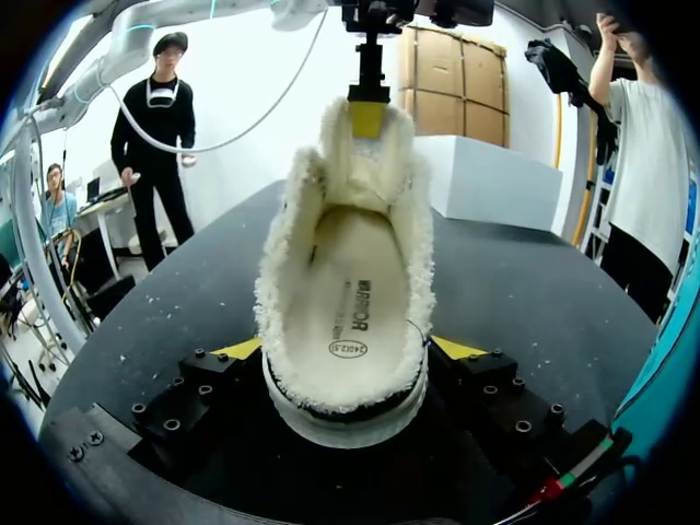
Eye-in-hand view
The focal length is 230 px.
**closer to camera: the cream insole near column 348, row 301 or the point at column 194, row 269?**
the cream insole near column 348, row 301

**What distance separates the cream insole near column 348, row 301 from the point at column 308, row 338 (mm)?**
32 mm

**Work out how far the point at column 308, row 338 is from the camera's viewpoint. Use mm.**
100 mm

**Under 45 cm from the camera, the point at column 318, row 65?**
no

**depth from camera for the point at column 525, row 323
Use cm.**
14 cm

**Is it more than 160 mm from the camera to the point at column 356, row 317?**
no

